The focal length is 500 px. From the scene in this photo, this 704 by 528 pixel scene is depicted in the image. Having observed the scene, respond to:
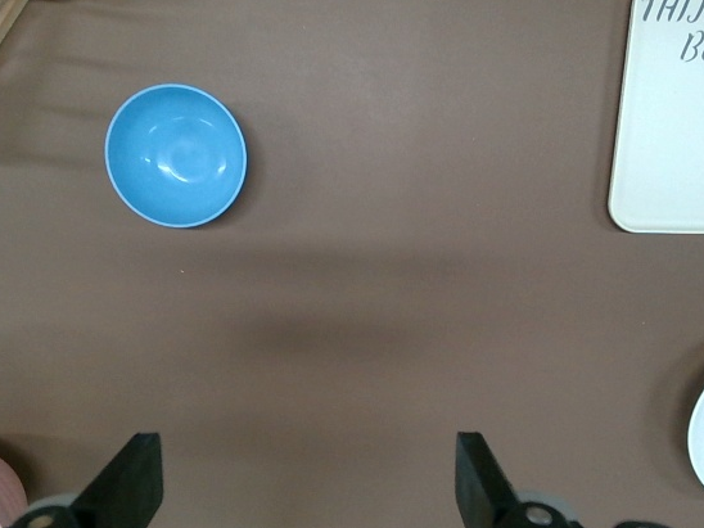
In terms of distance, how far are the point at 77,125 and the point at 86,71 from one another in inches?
2.17

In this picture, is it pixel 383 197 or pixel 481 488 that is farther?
pixel 383 197

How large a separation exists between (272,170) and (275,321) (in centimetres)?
16.7

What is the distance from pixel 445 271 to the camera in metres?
0.55

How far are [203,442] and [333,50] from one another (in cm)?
46.2

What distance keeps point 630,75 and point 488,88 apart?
0.482 ft

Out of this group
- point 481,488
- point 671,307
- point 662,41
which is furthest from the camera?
point 671,307

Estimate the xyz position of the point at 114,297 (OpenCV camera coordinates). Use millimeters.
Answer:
(-262, 37, 544)

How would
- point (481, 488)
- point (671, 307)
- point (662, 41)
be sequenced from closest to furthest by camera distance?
point (481, 488) < point (662, 41) < point (671, 307)

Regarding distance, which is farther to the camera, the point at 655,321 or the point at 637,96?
the point at 655,321

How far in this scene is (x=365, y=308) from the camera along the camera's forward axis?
0.56 m

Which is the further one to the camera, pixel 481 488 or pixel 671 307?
pixel 671 307

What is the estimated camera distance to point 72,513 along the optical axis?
0.11 metres

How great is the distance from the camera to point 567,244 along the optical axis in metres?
0.55

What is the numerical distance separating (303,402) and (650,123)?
1.590 ft

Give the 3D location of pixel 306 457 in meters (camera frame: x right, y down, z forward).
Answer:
(-0.054, 0.230, 0.592)

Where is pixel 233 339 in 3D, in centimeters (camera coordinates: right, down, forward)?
(-13.4, 8.5, 55.8)

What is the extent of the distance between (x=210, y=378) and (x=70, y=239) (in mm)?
216

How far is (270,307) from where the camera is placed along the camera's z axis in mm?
552

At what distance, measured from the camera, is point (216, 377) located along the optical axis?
1.860ft

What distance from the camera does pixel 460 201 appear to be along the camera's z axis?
53.5 centimetres

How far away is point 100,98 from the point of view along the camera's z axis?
0.50 m

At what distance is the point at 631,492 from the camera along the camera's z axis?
0.62 metres
